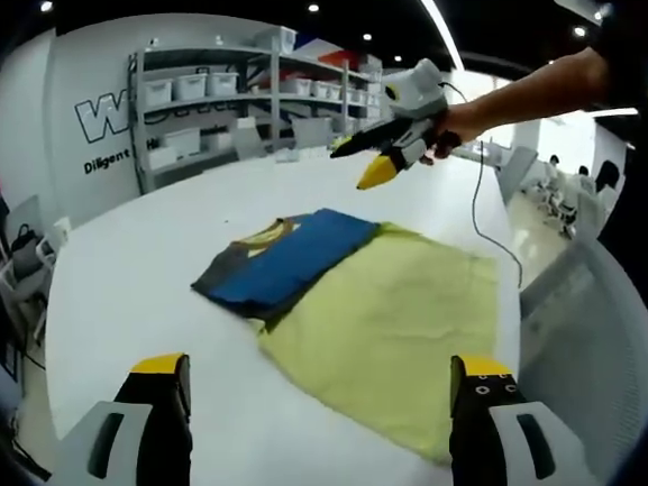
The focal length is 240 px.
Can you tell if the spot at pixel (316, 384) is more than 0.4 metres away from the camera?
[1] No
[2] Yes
1
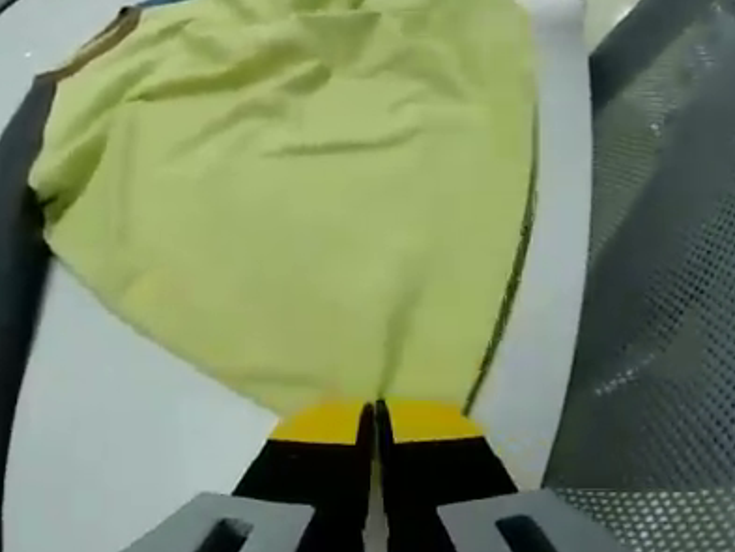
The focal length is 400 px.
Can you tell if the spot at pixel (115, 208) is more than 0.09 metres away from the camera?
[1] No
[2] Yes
2
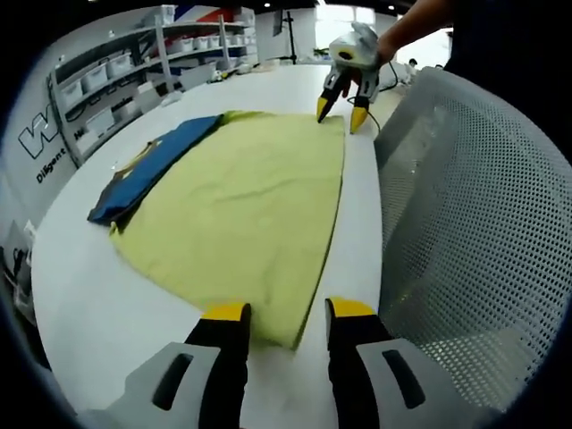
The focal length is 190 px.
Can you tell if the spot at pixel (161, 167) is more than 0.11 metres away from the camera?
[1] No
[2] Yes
2
